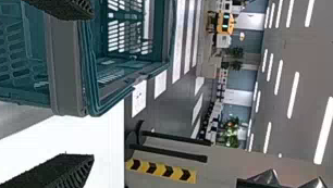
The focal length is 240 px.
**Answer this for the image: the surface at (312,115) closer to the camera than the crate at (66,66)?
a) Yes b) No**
b)

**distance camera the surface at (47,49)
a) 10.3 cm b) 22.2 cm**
b)

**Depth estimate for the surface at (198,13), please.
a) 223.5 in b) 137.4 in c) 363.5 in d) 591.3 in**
a)

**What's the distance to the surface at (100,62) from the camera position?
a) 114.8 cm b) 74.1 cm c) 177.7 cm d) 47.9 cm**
d)

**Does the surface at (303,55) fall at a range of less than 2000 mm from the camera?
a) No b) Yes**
a)

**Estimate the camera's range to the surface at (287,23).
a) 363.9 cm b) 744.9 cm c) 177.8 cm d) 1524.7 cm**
b)

